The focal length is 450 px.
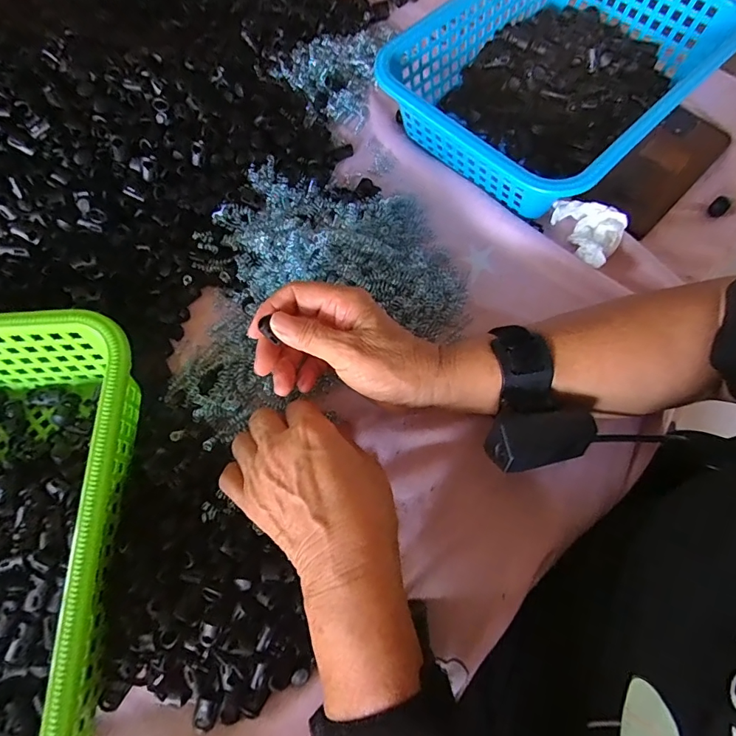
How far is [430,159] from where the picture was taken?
425 mm

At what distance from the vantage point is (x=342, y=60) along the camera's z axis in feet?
1.507

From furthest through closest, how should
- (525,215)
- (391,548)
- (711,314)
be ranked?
(525,215) > (711,314) > (391,548)

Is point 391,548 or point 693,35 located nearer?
point 391,548

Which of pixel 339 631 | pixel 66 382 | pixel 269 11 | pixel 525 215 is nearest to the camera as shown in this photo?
pixel 339 631

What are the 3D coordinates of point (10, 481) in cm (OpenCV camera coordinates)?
(-24.1, 7.6, 31.3)

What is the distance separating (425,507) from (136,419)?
0.733 ft

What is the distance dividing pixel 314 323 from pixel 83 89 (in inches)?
11.10

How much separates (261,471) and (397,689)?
0.432ft

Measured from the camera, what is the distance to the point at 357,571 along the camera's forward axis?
0.234m

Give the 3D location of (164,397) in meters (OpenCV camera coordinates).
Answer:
(-0.163, 0.022, 0.364)

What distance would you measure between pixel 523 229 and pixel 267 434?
0.277 meters

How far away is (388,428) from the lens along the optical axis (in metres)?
0.350

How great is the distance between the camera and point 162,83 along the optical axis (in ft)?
1.235

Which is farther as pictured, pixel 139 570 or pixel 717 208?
pixel 717 208

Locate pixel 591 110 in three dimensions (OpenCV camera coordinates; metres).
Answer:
(0.215, -0.248, 0.411)

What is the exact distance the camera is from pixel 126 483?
0.323m

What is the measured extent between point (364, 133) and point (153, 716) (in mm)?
504

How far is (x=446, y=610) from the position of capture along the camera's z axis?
0.997 ft

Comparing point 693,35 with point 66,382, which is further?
point 693,35

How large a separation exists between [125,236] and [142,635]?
29.2cm

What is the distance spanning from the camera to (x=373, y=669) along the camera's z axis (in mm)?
216

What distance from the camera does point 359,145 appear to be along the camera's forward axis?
44.1cm
